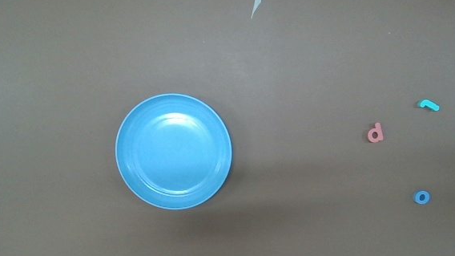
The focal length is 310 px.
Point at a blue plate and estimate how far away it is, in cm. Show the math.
Position in the image: (174, 152)
Endpoints: (132, 109), (215, 193)
Size in pixels = sqrt((215 - 132)^2 + (193 - 109)^2) = 118 px
Actual size ≈ 19.9 cm
Distance from the camera = focal length * actual size / size in pixels = 310 * 19.9 / 118 = 52.3 cm
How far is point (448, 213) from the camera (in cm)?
55.8
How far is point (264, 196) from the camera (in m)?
0.559
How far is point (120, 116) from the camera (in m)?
0.541
